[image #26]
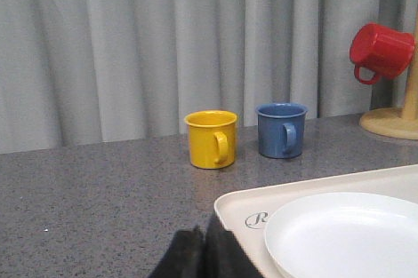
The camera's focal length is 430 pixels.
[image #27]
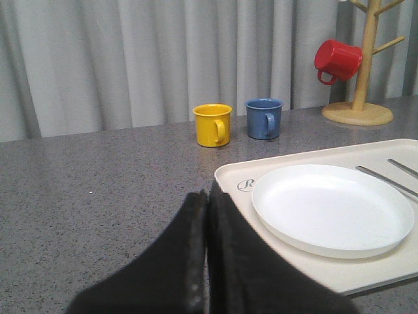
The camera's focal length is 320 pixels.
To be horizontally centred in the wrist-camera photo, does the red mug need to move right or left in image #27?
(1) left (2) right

1

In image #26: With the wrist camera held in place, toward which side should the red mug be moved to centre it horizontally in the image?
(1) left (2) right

1

